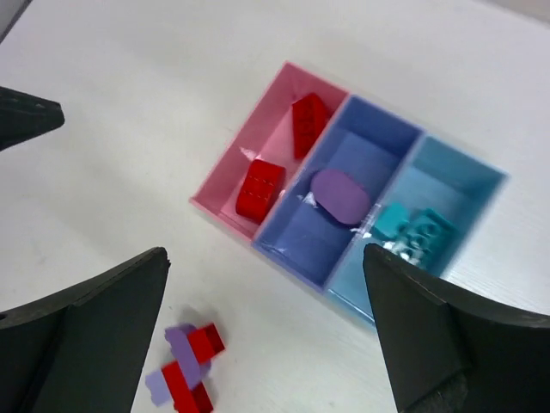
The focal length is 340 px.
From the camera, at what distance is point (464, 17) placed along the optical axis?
37.9 centimetres

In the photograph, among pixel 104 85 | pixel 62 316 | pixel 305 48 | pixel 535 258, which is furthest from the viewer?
pixel 104 85

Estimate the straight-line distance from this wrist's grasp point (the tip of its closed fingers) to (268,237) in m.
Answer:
0.179

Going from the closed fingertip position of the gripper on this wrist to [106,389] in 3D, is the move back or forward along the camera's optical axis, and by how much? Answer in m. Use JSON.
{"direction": "back", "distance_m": 0.053}

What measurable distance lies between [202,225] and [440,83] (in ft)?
1.017

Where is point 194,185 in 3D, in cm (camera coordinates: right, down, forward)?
(-9.7, -2.8, 40.3)

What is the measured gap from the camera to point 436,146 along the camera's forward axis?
298 mm

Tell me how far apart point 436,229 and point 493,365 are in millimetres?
285

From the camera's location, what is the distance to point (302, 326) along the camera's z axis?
350 millimetres

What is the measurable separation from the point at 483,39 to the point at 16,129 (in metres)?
0.437

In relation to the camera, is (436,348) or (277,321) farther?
(277,321)

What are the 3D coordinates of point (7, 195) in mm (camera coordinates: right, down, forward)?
(-362, -18, 451)

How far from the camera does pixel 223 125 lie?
1.346 feet

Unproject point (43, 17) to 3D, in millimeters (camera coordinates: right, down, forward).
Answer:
(-348, -285, 502)

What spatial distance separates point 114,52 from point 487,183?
482 millimetres

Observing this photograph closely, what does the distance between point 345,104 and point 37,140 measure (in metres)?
0.418

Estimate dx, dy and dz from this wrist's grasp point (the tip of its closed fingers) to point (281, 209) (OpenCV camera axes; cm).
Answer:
(1.0, -1.9, 16.5)

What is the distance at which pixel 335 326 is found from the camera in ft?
1.128

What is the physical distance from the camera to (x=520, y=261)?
0.324 metres

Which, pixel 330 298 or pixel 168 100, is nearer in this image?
pixel 330 298

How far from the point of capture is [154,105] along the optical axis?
17.12 inches

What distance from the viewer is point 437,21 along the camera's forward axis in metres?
0.385

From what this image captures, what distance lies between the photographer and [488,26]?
373 mm

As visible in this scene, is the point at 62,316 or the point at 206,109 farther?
the point at 206,109

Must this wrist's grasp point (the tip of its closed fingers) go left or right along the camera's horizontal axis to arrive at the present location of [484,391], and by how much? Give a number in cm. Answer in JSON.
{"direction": "right", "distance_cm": 4.6}

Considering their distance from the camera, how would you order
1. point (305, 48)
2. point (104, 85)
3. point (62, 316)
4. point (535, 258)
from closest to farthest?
point (62, 316)
point (535, 258)
point (305, 48)
point (104, 85)

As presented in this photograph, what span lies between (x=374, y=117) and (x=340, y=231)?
0.391 ft
